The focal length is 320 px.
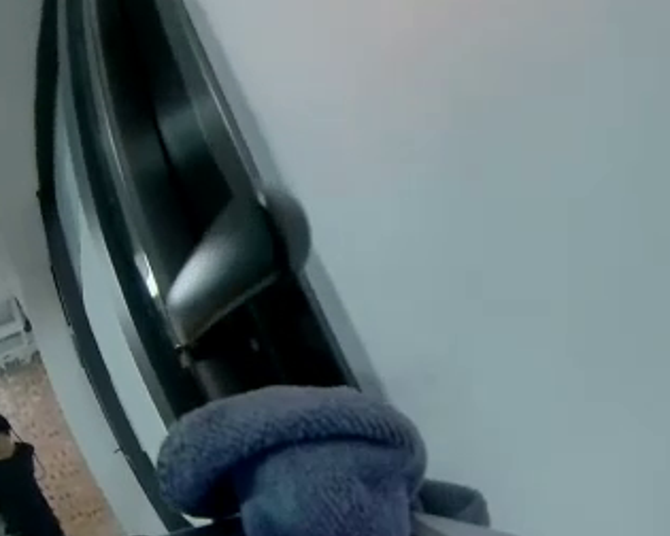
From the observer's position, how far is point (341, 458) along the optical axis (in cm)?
5.9

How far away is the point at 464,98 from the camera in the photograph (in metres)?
0.102

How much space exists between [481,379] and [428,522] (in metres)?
0.060

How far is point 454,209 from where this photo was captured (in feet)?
0.363

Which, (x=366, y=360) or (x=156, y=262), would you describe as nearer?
(x=366, y=360)

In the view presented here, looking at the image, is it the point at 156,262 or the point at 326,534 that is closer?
the point at 326,534

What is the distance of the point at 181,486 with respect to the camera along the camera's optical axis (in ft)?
0.211

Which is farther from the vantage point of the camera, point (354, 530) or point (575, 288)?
point (575, 288)

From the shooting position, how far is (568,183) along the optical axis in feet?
0.275

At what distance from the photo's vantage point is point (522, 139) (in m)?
0.091

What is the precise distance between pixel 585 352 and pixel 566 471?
50mm

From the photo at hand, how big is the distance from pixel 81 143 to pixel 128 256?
0.128m

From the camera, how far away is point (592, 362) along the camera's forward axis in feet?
0.269

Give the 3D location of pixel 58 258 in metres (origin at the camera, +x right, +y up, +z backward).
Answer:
(-1.466, 0.138, -1.453)

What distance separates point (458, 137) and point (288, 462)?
110 millimetres

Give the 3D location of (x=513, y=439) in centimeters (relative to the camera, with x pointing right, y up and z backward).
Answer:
(7.1, -6.4, -10.2)

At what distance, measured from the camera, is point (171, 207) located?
0.210 meters
